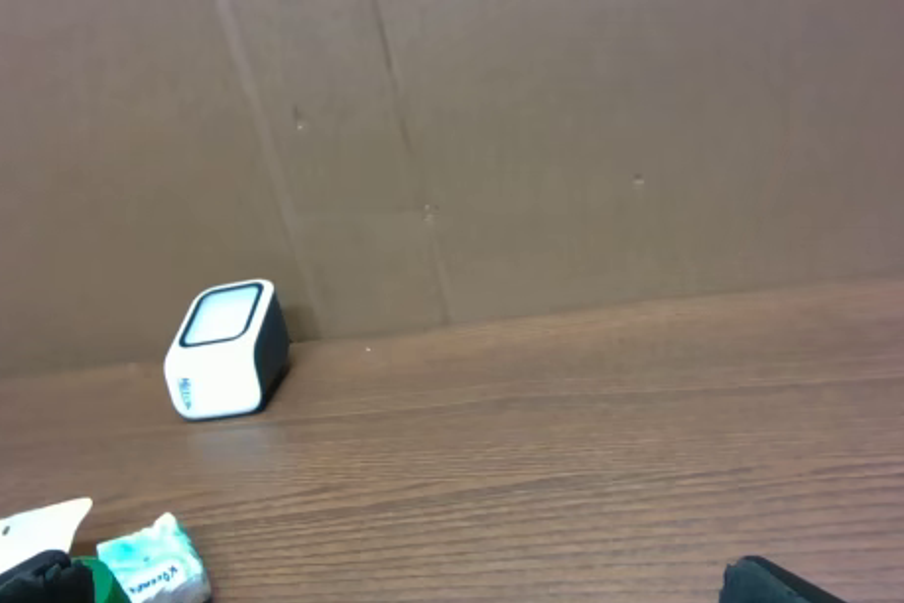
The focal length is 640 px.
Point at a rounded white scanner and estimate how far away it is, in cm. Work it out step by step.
Position in the image: (229, 351)
Edges: (166, 361), (288, 339)
Size in the image = sqrt((288 - 166)^2 + (361 - 339)^2) = 124 px
Real size: about 11.7 cm
Depth = focal length * real size / size in the image = 640 * 11.7 / 124 = 60.4 cm
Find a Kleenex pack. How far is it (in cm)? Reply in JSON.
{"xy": [150, 558], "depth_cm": 37.6}
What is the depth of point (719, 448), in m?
0.39
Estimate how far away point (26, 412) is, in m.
0.71
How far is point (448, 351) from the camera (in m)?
0.61
